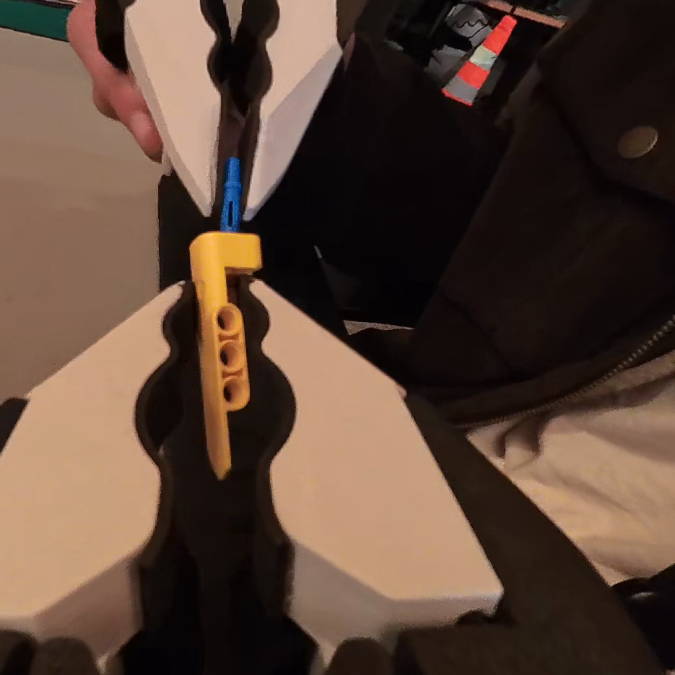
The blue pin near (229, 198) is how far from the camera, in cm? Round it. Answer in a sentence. The camera's distance to the blue pin near (229, 198) comes out to 14 centimeters.
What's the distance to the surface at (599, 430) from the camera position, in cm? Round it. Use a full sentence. Measured from the camera, the surface at (599, 430) is 29 centimeters away.
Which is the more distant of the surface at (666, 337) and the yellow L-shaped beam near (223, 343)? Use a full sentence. For the surface at (666, 337) versus the yellow L-shaped beam near (223, 343), the deeper object is the surface at (666, 337).
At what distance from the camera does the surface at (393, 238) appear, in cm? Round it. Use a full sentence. By my estimate, the surface at (393, 238) is 36 centimeters from the camera.
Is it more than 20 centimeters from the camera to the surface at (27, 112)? yes
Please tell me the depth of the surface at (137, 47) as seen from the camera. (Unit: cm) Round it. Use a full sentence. The distance from the camera to the surface at (137, 47) is 15 centimeters.
